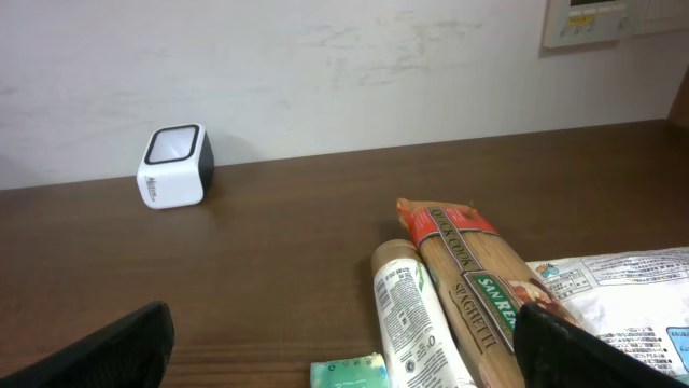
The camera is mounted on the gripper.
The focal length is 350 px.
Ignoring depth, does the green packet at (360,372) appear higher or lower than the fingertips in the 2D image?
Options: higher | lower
lower
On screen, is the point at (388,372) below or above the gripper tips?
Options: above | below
below
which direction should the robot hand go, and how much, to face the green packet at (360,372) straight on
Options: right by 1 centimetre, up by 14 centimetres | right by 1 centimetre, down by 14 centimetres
right by 1 centimetre, down by 14 centimetres
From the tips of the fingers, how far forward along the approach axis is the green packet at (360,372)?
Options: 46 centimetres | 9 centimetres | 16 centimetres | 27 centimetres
9 centimetres
